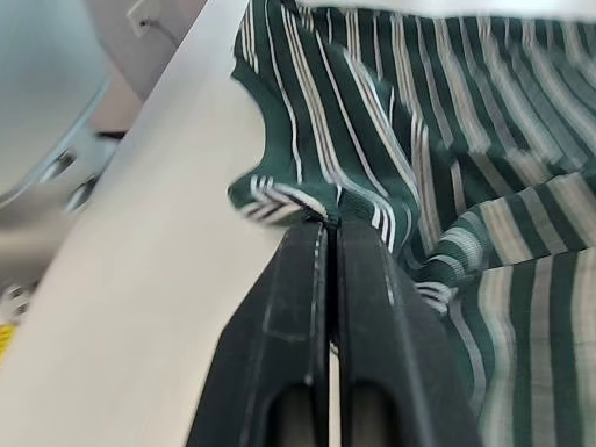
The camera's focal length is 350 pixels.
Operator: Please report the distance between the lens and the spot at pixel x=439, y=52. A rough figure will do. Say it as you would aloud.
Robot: Twenty-eight centimetres
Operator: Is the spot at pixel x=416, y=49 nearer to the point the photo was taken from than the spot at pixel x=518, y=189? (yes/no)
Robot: No
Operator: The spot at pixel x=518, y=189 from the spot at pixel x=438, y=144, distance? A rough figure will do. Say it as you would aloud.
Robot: Five centimetres
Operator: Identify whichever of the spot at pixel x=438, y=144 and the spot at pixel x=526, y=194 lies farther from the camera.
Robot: The spot at pixel x=438, y=144
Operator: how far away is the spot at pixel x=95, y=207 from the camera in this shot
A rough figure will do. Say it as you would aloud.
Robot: Twenty-three centimetres
